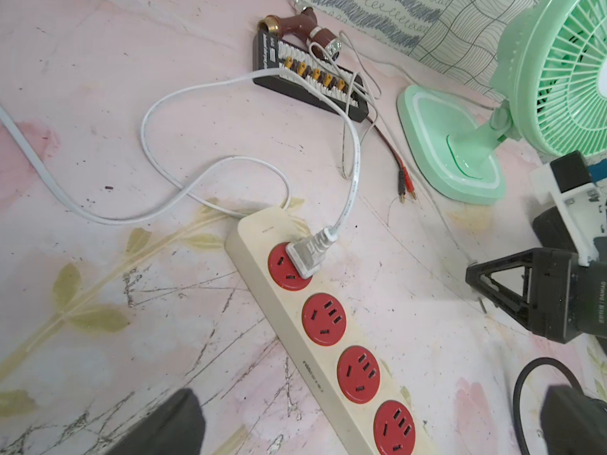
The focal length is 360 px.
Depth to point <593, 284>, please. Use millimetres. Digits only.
244
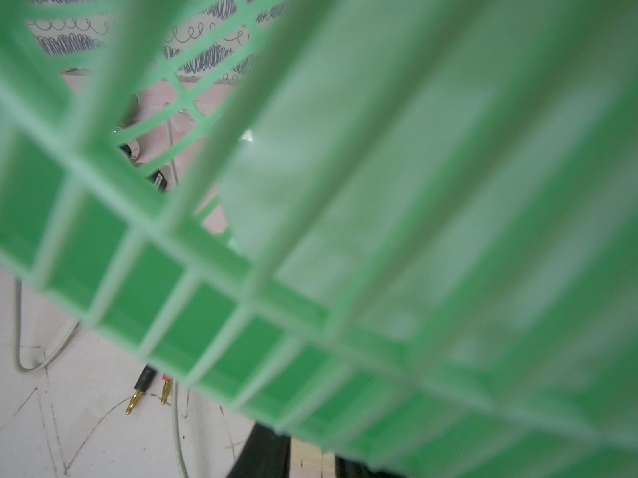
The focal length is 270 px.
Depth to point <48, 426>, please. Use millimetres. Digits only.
170
